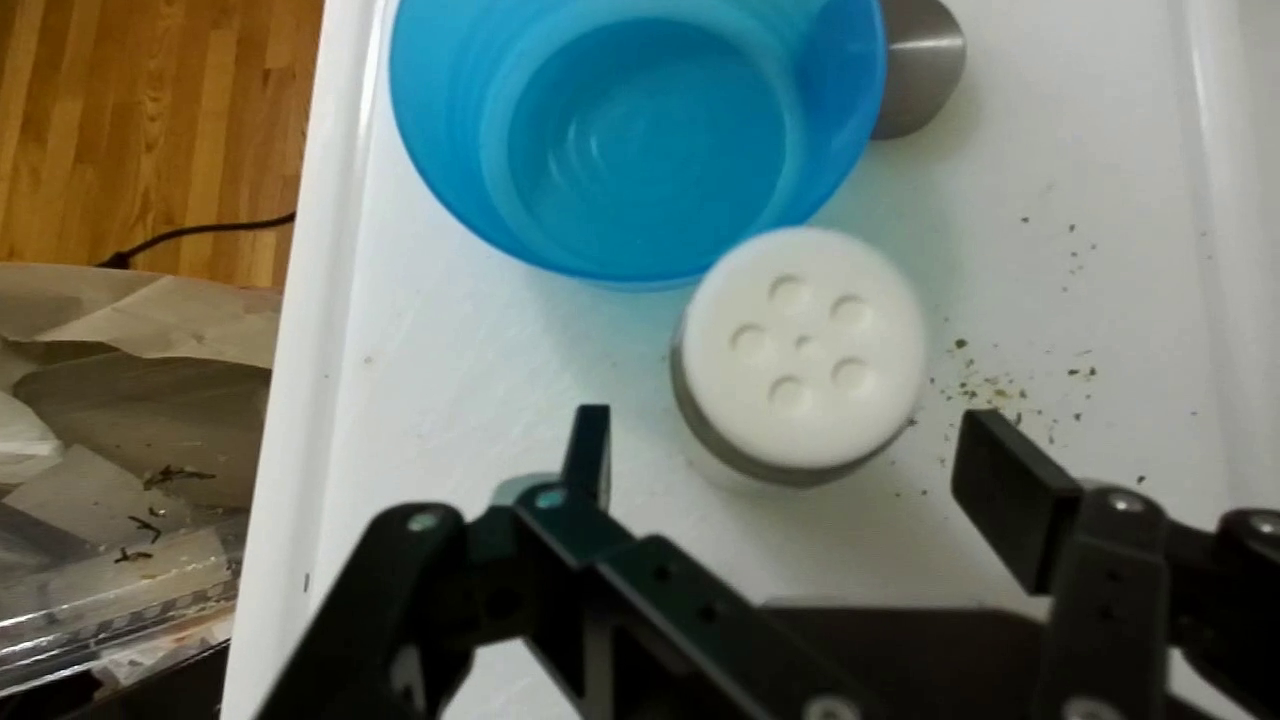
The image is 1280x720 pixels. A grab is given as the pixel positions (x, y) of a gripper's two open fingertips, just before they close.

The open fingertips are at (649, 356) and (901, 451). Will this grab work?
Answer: Yes

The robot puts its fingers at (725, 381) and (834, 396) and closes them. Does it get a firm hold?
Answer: No

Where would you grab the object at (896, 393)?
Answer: [[651, 296], [916, 477]]

